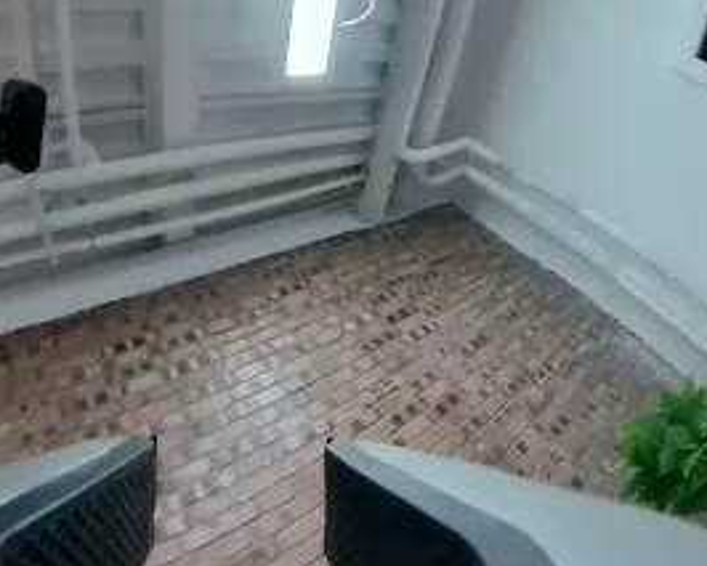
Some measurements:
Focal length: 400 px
The camera is separated from the surface at 575,301 by 7.7 feet.
Comparing the surface at 134,139 and the surface at 259,107, the more distant object is the surface at 259,107.
The camera is separated from the surface at 301,46 by 4.4 feet.
Comparing the surface at 134,373 with the surface at 232,33, the nearer to the camera is the surface at 134,373.
From where the picture was taken, the surface at 272,174 is about 6.1 feet away.
A string stretched from the surface at 134,139 to the surface at 232,33 would measure 2.4 feet.
